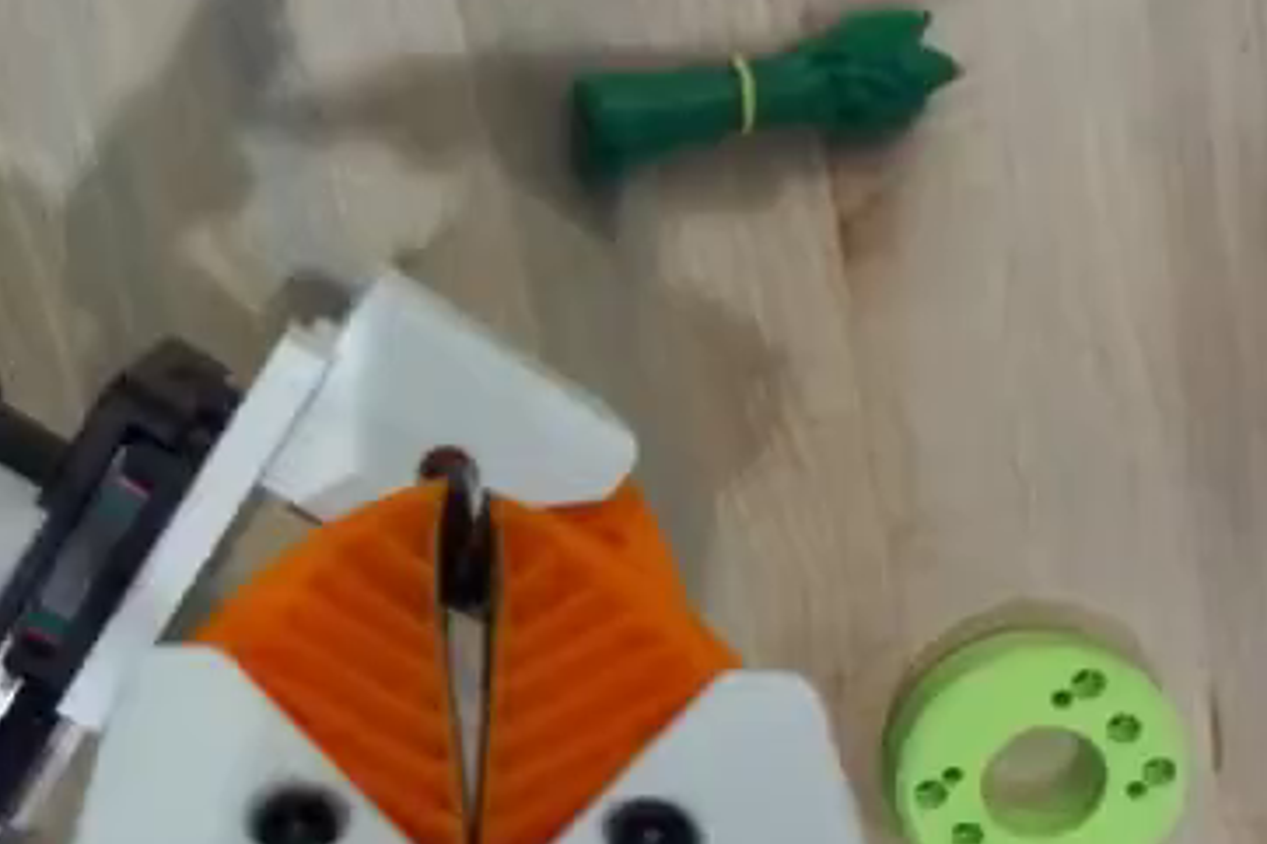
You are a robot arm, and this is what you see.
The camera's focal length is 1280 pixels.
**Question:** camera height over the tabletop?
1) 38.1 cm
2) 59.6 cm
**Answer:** 1

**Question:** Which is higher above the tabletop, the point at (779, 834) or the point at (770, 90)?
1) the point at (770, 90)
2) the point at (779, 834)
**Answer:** 2

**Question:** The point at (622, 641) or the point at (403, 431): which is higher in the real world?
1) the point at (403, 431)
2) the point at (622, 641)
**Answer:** 2

